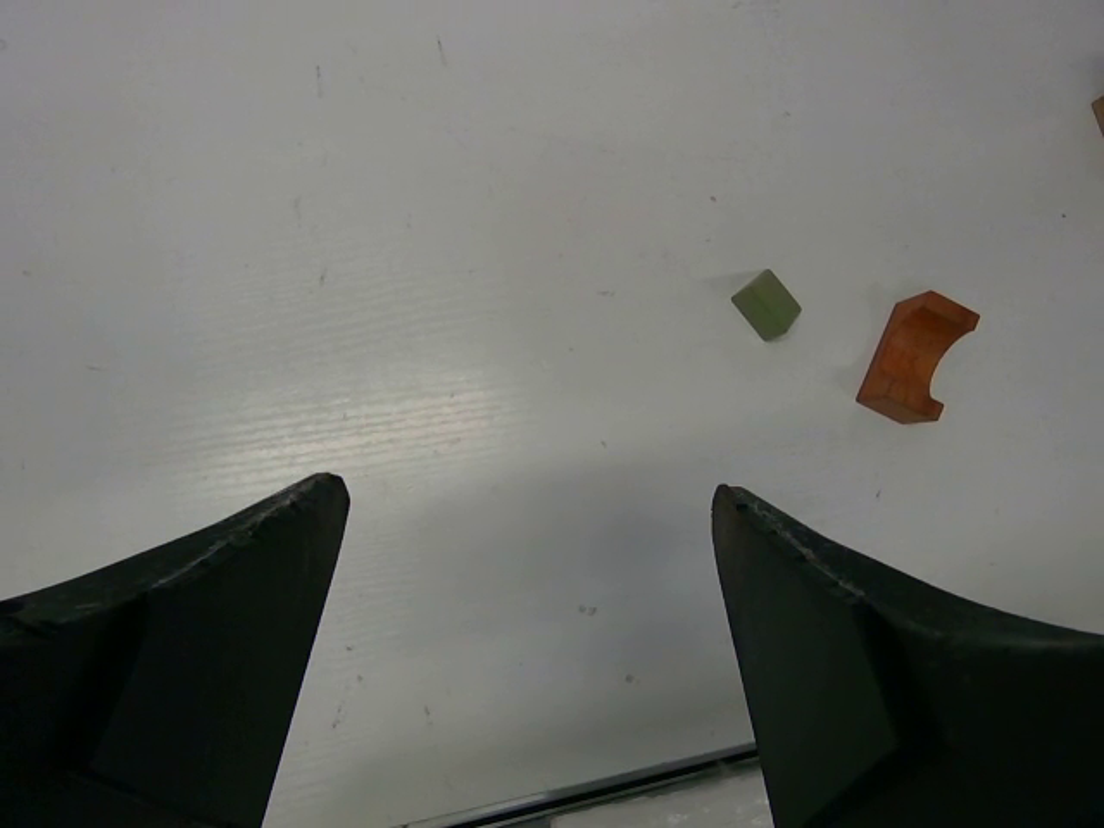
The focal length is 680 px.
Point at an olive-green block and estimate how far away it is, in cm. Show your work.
Location: (768, 306)
Opposite edges: (748, 283), (787, 329)
Apparent size = √((787 − 748)² + (329 − 283)²) = 60 px
Actual size ≈ 3.2 cm
Distance = focal length × actual size / apparent size = 680 × 3.2 / 60 = 36.3 cm
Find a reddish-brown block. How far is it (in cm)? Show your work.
Location: (925, 323)
Opposite edges: (893, 418), (943, 296)
Apparent size = √((943 − 893)² + (418 − 296)²) = 132 px
Actual size ≈ 6.5 cm
Distance = focal length × actual size / apparent size = 680 × 6.5 / 132 = 33.5 cm
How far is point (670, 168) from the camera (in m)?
0.355
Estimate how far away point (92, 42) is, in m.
0.332
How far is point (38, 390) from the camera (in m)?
0.320
